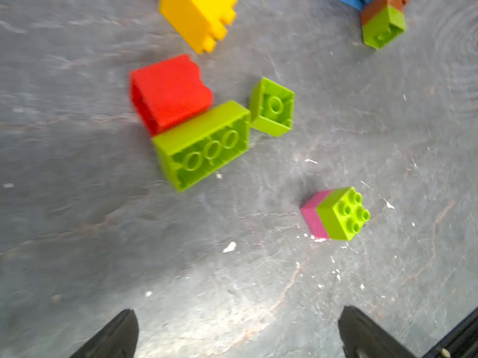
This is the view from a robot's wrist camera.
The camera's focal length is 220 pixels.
A curtain drawn across the picture starting from the right side would cover which first, the pink brick at (309,209) or the yellow brick at (200,19)? Answer: The pink brick
In top-left-origin pixel coordinates, is the y of the lime oblong brick at (200,145) minus the y of the yellow brick at (200,19) negative or positive? Answer: Positive
If a cloth were dragged sideways across the view toward the left, which would be the final one it met, the pink brick at (309,209) or the lime oblong brick at (200,145)? Answer: The lime oblong brick
Turn the image a quarter turn counterclockwise. Which of the pink brick at (309,209) or the lime oblong brick at (200,145) would then be further right? Answer: The pink brick
